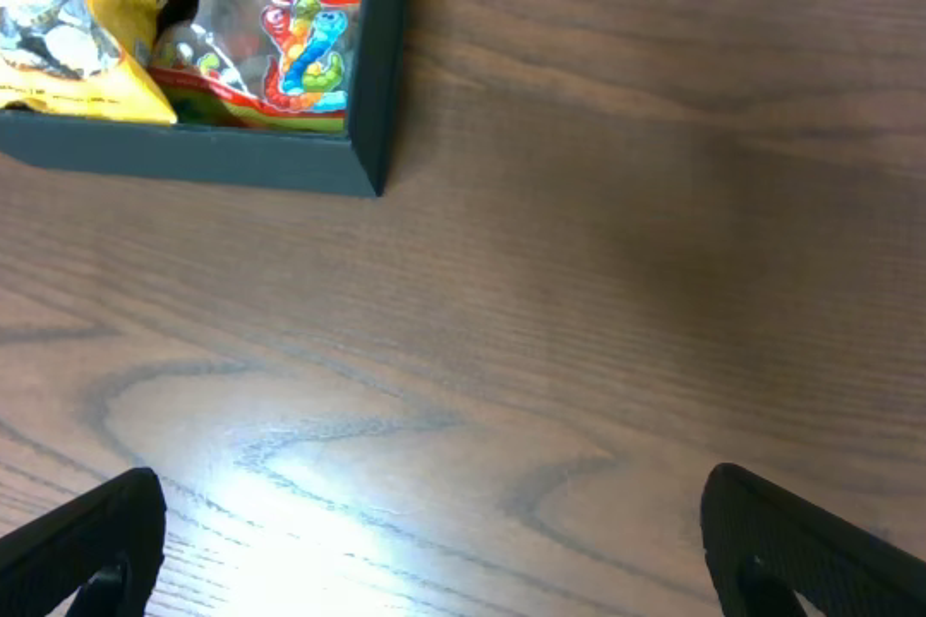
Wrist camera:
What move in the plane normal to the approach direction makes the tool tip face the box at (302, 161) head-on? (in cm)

Left 5.7 cm and up 2.5 cm

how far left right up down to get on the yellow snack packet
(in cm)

Left 16.7 cm and up 7.1 cm

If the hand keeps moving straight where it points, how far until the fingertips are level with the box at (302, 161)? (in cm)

18.8 cm

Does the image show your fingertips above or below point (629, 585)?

Above

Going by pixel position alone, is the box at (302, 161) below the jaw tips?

No

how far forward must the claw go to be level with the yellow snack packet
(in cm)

19.2 cm

